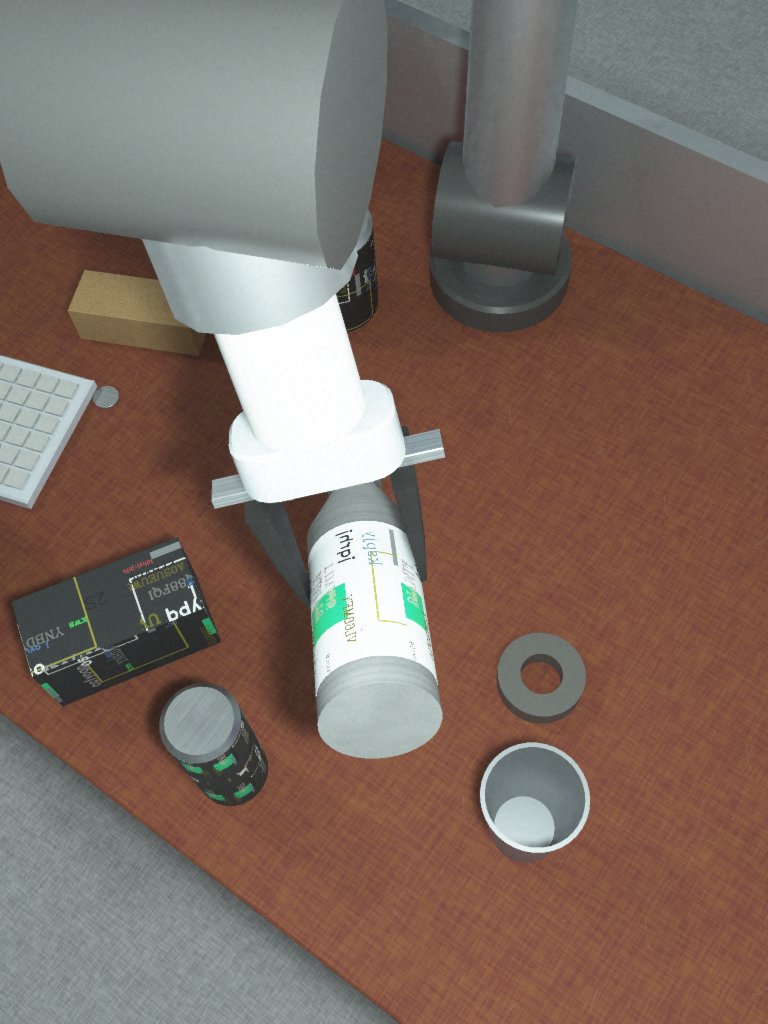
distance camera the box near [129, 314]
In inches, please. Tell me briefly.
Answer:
Somewhere near 38 in.
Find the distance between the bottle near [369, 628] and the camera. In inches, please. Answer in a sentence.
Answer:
I'd estimate 19 in.
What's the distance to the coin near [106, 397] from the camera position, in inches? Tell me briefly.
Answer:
Roughly 38 in from the viewpoint.
